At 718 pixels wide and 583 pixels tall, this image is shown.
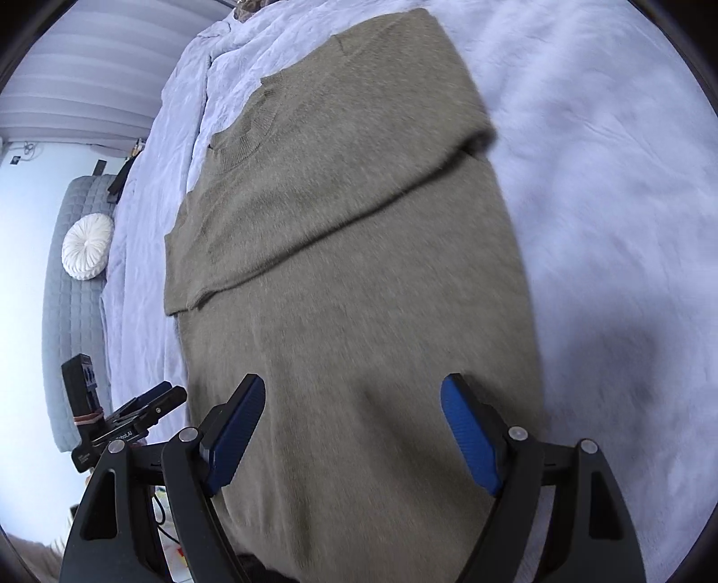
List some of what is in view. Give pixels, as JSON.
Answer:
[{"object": "bedspread", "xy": [605, 202]}, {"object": "round white cushion", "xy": [88, 247]}]

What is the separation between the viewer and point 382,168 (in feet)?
0.536

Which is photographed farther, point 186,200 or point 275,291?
point 186,200

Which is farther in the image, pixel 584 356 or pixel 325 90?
pixel 325 90

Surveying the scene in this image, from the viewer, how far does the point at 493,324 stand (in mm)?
121

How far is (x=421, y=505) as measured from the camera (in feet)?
0.422

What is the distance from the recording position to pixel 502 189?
0.119 metres

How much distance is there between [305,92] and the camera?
20.8 cm

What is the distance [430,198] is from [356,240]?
56 millimetres

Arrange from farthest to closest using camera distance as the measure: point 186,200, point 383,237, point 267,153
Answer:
point 186,200 > point 267,153 > point 383,237

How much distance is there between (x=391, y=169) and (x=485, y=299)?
0.323 ft

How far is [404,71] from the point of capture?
0.474ft

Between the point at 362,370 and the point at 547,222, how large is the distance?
0.441ft

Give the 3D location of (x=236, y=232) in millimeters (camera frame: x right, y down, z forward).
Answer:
(-122, -74, 262)

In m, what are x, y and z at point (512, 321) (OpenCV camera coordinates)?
(0.076, 0.008, 0.115)

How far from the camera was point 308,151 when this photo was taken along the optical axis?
201 mm

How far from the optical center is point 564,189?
3.79 inches

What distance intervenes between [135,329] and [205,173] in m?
0.459
